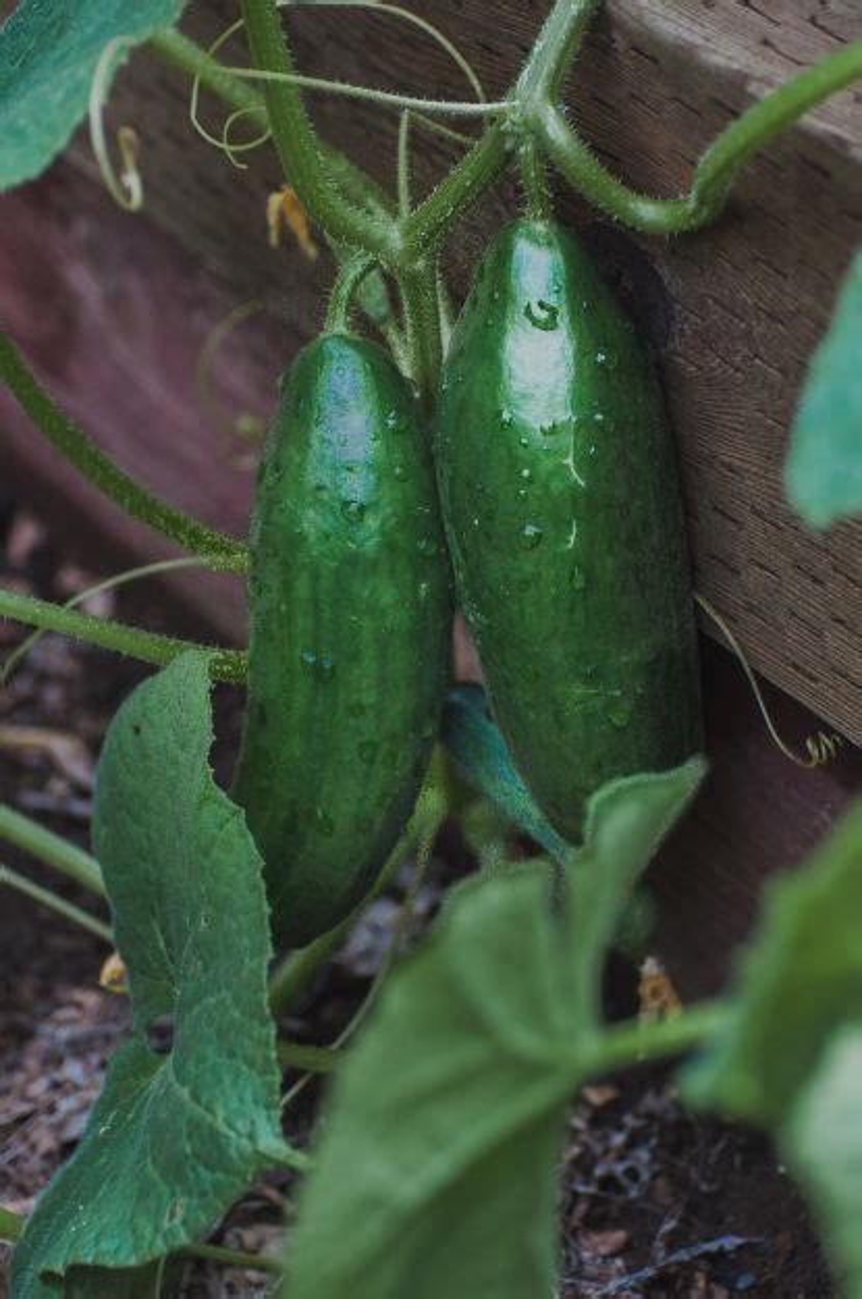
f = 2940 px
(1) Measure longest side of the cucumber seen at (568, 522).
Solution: 13.3 centimetres
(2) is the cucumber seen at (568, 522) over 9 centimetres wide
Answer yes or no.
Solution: No
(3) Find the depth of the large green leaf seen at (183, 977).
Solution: 62.8 centimetres
